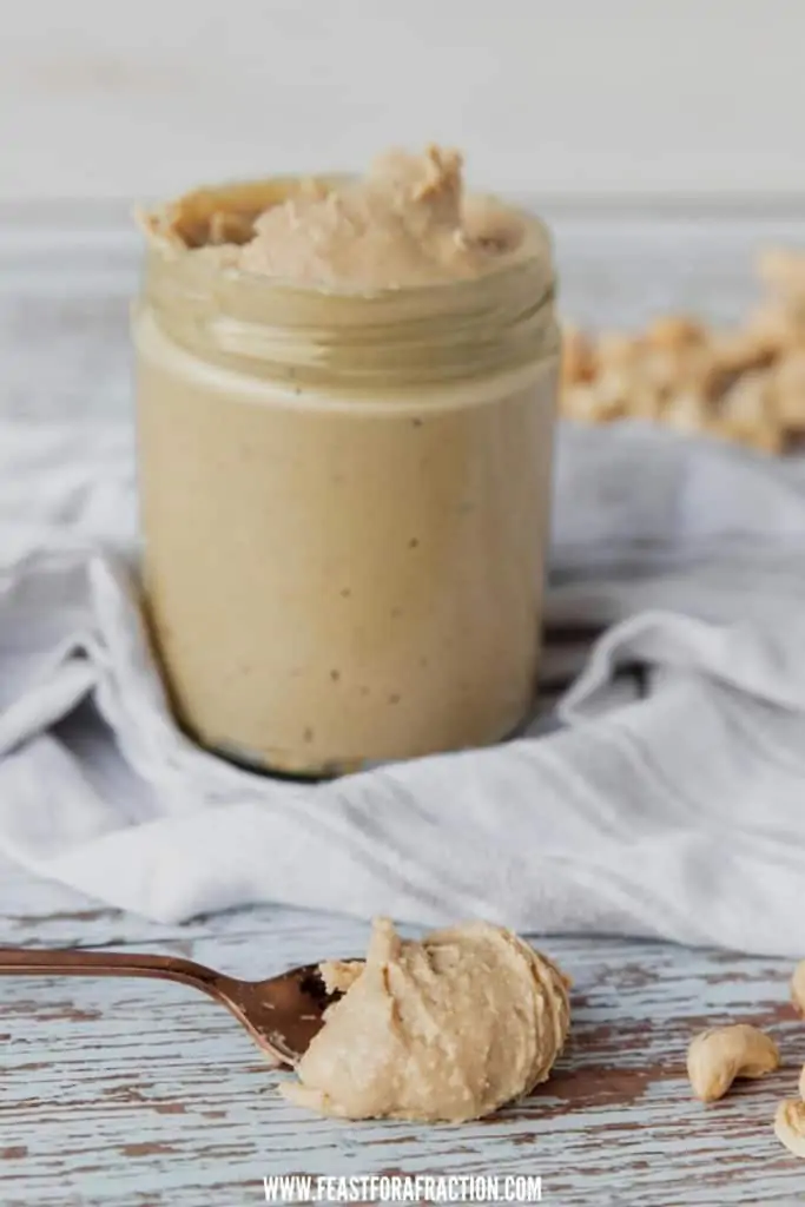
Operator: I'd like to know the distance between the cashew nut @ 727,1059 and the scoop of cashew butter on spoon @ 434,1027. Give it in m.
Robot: 0.055
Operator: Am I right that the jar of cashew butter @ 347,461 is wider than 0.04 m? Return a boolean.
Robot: True
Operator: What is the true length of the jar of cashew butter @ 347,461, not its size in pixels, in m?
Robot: 0.124
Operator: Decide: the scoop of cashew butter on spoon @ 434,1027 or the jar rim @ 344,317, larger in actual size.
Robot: jar rim
